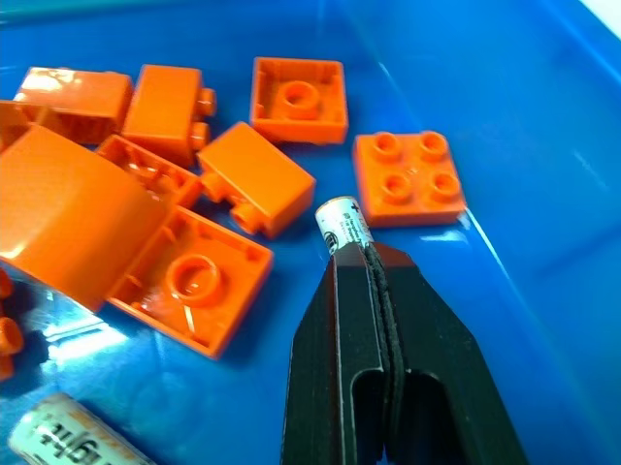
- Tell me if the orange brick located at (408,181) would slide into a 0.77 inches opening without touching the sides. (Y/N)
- N
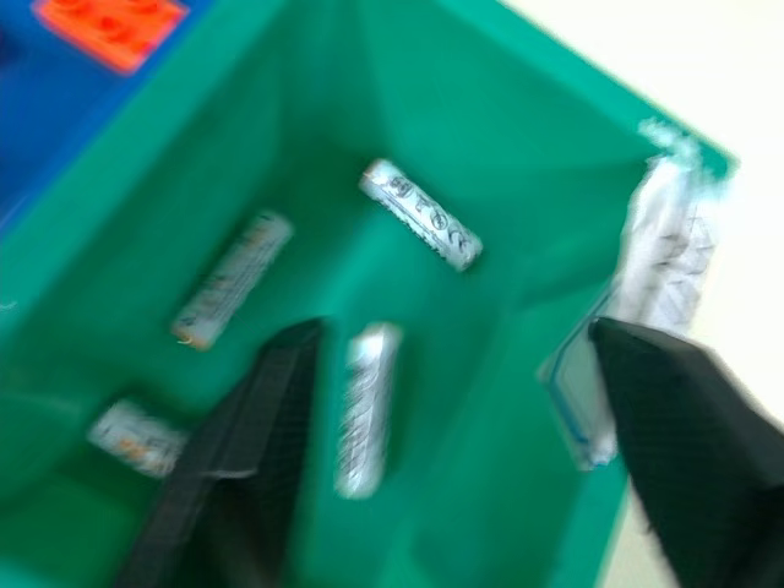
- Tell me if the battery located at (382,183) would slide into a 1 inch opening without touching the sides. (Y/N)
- Y
